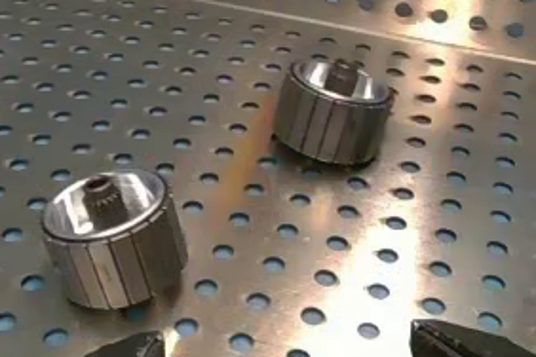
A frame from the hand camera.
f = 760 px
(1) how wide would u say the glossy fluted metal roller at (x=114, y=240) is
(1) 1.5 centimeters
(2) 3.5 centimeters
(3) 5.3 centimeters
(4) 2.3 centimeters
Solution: 2
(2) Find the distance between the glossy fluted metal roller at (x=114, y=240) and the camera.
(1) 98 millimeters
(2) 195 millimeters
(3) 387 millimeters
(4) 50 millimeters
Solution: 2
